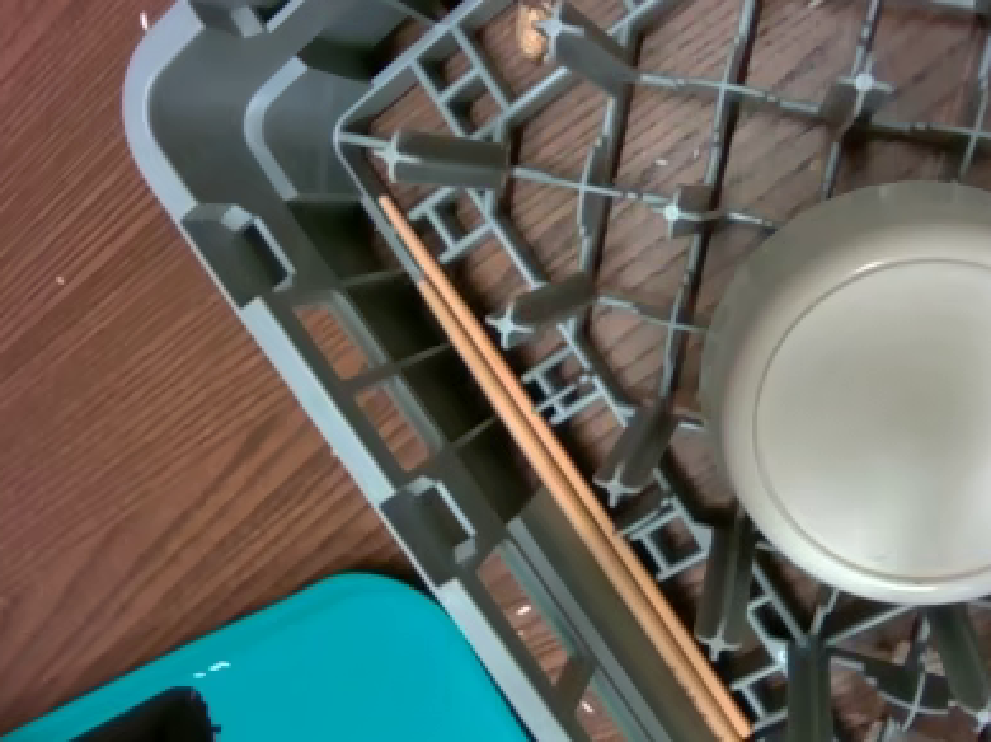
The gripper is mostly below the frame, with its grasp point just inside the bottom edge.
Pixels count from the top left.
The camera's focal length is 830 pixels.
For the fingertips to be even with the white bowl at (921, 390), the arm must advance 11.3 cm.
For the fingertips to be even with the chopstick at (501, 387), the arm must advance 20.8 cm.
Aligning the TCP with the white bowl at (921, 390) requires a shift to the right.
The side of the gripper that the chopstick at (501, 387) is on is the left.
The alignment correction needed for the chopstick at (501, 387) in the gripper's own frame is 3.9 cm to the left and 3.8 cm down.
